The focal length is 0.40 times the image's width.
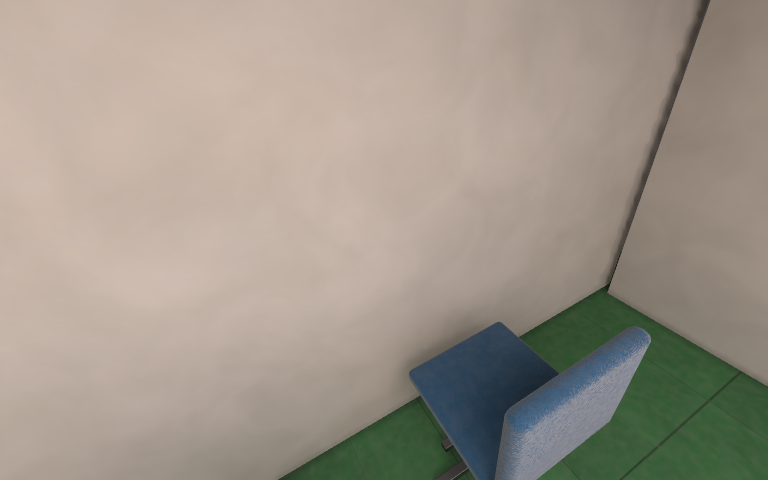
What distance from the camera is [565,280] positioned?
1.945 metres

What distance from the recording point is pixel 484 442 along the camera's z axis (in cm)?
107.1

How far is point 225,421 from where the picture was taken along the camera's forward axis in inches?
47.33

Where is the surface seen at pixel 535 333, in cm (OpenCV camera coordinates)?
(94.1, 58.1, 200.7)

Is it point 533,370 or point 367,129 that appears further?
point 533,370

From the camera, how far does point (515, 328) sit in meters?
1.930

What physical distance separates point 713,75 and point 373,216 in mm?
1592

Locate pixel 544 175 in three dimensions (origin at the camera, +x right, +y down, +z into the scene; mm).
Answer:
(698, -281, 1406)

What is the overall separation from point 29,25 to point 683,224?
2.446m

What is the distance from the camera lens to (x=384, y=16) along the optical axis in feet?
2.705

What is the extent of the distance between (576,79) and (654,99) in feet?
2.023

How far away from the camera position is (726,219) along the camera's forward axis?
150.4 cm

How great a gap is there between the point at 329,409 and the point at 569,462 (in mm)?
1091

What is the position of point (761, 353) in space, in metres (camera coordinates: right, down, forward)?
(1.827, 0.549, 1.564)

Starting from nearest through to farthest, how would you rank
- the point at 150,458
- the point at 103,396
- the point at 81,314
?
the point at 81,314 < the point at 103,396 < the point at 150,458

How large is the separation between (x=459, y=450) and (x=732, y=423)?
1.409 m

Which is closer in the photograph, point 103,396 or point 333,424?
point 103,396

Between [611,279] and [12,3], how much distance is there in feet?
9.619

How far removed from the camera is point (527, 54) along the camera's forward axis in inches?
42.46

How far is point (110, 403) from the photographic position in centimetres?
96.0

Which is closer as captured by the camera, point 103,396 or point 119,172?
point 119,172

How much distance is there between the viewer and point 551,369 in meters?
1.252

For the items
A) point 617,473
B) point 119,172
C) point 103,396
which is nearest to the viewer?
point 119,172
